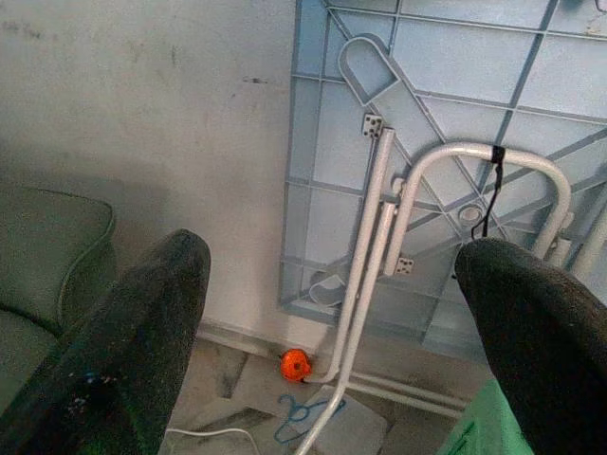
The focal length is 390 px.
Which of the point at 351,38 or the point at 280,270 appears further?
the point at 280,270

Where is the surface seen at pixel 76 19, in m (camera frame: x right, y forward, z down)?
(-0.584, 0.970, -0.519)

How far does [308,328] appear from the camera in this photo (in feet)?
3.72

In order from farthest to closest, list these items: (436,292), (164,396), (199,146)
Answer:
(199,146) > (436,292) > (164,396)

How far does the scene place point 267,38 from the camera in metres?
0.87

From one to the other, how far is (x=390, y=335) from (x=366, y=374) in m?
0.15

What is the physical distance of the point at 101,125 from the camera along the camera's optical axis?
1.06 meters

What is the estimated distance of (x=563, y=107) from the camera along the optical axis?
0.65 metres

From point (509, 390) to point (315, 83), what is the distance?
719 mm

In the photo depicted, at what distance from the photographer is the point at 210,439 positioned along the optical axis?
0.95m

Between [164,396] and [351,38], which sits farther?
[351,38]

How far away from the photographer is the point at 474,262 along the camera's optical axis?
0.309 feet

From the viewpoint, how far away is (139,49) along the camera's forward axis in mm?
956

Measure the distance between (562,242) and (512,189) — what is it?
0.436ft

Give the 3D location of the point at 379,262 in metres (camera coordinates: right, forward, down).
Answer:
(0.154, 0.794, 0.081)

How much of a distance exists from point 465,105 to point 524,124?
106mm

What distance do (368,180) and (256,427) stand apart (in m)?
0.70

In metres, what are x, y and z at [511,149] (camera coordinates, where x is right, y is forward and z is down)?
(0.375, 0.694, -0.134)

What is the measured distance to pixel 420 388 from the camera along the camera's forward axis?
3.247ft

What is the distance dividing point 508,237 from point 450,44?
38.3 centimetres

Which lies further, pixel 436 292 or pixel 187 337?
pixel 436 292

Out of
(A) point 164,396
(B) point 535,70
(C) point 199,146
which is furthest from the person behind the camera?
(C) point 199,146

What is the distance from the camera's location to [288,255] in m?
0.93
